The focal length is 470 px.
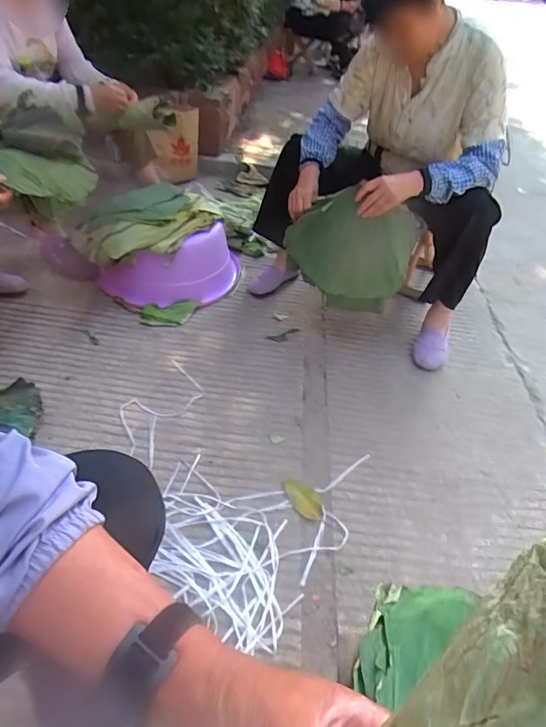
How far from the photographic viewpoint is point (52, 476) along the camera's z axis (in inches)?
14.00

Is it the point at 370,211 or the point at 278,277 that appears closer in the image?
the point at 370,211

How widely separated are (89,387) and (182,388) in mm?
222

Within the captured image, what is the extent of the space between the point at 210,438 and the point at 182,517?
0.656ft

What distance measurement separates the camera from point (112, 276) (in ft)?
4.397

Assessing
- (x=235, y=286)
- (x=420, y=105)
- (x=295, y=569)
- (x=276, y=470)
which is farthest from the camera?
(x=235, y=286)

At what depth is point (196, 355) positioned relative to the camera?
49.47 inches

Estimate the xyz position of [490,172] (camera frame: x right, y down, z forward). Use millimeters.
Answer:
(512, -450, 1093)

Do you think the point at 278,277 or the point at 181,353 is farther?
the point at 278,277

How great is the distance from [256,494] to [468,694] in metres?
0.791

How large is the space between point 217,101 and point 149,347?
107.1 cm

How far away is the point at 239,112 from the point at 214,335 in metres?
1.268

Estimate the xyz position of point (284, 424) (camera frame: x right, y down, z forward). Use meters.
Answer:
(0.027, 0.143, 1.123)

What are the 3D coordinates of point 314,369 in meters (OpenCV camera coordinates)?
(0.111, 0.015, 1.273)

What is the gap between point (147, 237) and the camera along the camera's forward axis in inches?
49.39

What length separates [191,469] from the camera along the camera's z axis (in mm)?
1019

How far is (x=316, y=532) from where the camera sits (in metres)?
0.934

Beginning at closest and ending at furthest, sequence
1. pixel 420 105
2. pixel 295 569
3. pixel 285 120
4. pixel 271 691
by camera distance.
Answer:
pixel 271 691 → pixel 295 569 → pixel 420 105 → pixel 285 120

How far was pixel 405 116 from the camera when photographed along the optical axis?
1.155 m

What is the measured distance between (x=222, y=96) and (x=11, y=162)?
1.069 metres

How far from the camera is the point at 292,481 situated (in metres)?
1.004

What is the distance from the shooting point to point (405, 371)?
1.285 metres

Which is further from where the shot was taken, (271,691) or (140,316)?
(140,316)
